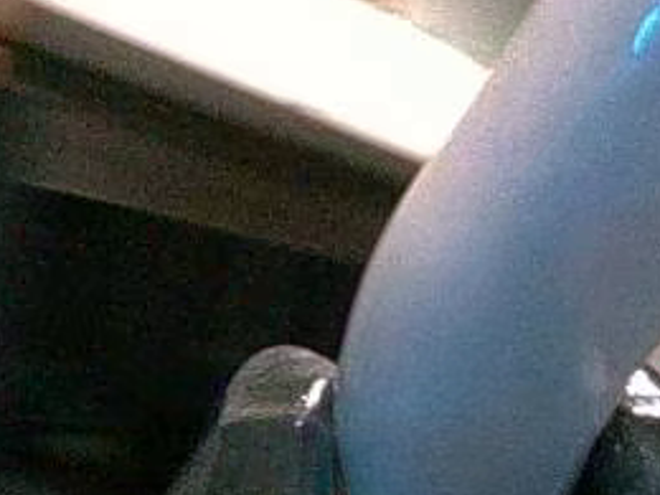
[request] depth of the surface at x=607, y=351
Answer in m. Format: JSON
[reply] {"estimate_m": 0.070}
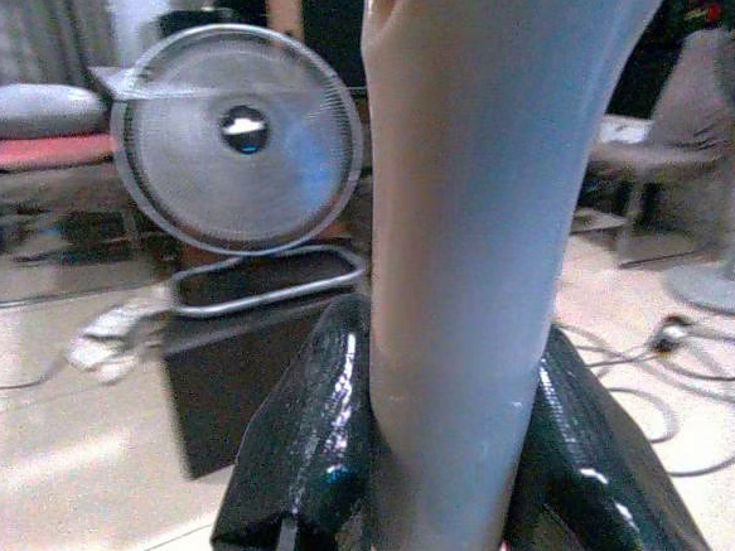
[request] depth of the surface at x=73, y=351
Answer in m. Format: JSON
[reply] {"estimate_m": 1.298}
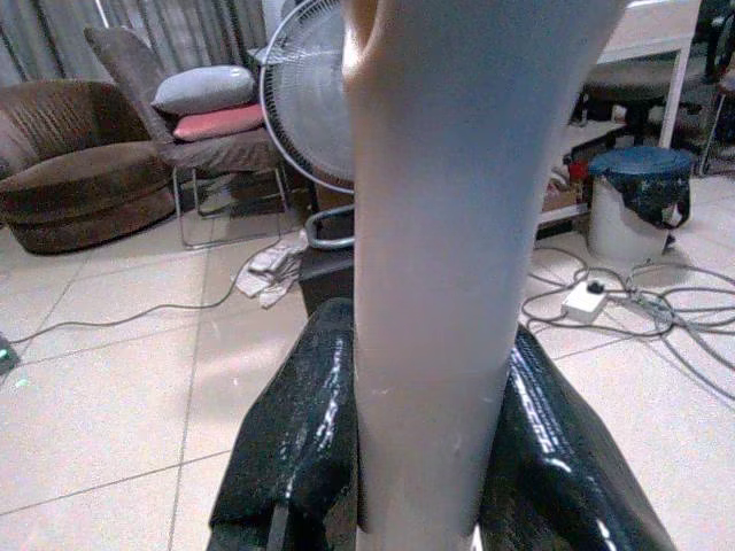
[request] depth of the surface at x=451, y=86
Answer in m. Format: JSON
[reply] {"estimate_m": 0.058}
